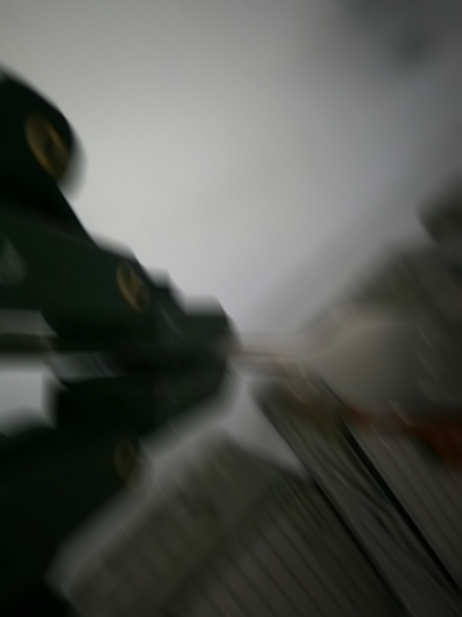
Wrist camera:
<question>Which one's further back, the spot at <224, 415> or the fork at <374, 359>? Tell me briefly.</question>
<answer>The spot at <224, 415>, it's more distant.</answer>
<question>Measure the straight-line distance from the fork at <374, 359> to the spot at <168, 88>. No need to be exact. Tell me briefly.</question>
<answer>Estimated: 0.20 meters.</answer>
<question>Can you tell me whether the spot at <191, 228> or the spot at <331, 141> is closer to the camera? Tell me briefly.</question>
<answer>The spot at <191, 228>, I think.</answer>
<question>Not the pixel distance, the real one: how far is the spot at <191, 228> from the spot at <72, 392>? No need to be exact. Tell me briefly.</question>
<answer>It's about 0.16 meters.</answer>
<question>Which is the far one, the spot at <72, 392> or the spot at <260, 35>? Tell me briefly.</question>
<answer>That's the spot at <260, 35>.</answer>
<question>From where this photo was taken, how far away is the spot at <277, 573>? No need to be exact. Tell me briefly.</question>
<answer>Maybe 0.23 meters.</answer>
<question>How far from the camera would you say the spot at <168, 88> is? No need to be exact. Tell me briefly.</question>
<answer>Roughly 0.23 meters.</answer>
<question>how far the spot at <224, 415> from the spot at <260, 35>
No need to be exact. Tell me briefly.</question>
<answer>Roughly 0.23 meters in a straight line.</answer>
